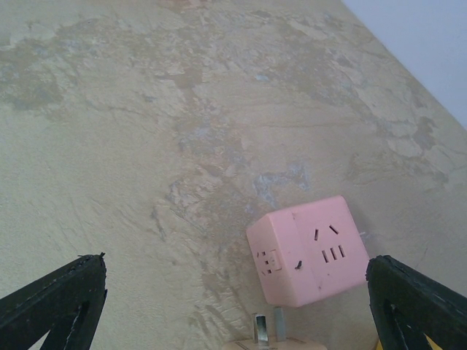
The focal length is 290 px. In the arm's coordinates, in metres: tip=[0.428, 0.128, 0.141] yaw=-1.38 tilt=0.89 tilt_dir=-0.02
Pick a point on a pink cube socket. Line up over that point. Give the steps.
Pink cube socket: at (310, 255)
Where the gripper would land: (192, 285)
Offset right in the picture ~ 0.065 m
Offset up in the picture ~ 0.016 m
Picture right, in the arm's axes = (cos(yaw), sin(yaw)) = (cos(-1.38), sin(-1.38)) = (0.190, -0.982)
Picture up, in the arm's axes = (-sin(yaw), cos(yaw)) = (0.982, 0.190)
Move = offset right * picture right + offset up * picture up = 0.065 * (0.190, -0.982) + 0.016 * (0.982, 0.190) = (0.028, -0.061) m
Target = tip + move = (0.428, 0.128) + (0.028, -0.061) = (0.456, 0.067) m
Distance to move = sqrt(0.028**2 + (-0.061)**2) = 0.067 m
Lined up before the move (within 0.02 m)? 0.067 >= 0.02, so no
